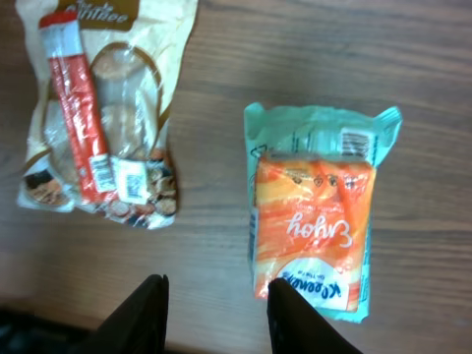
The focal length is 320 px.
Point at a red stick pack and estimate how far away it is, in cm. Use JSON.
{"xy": [73, 84], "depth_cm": 25.9}
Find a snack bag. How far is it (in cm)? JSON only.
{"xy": [318, 147], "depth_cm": 16.5}
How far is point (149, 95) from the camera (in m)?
0.271
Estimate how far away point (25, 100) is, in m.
0.312
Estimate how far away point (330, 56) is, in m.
0.248
